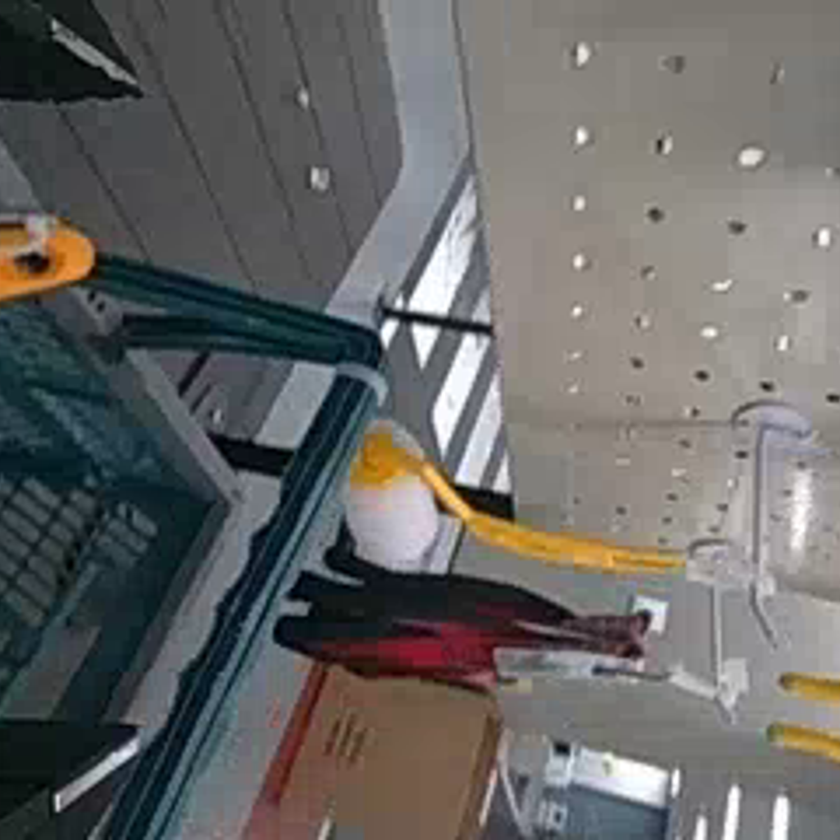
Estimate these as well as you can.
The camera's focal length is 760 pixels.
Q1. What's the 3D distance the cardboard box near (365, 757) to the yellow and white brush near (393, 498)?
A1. About 257.0 centimeters

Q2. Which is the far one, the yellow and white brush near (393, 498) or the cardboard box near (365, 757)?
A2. The cardboard box

